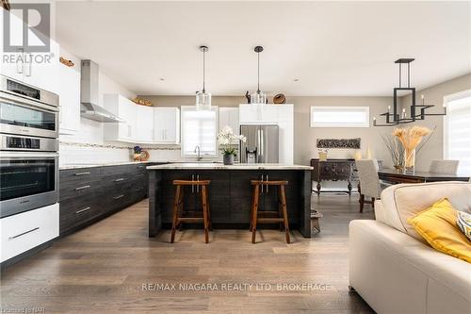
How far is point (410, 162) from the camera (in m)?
3.75
